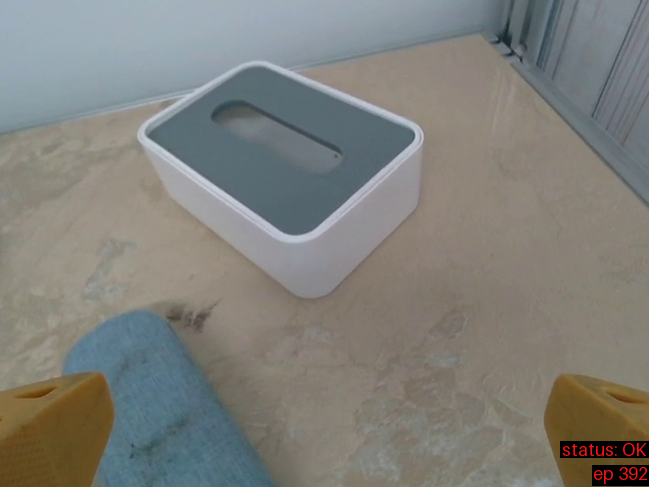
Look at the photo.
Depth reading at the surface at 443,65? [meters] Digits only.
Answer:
0.432
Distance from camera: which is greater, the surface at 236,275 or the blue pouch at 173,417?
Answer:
surface at 236,275
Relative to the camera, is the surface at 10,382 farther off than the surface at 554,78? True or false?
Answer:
False.
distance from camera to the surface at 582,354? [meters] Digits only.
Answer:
0.237
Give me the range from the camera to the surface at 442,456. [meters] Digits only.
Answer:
0.214
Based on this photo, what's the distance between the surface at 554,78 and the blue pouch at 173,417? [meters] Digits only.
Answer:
0.475
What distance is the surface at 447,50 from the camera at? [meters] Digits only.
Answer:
0.449
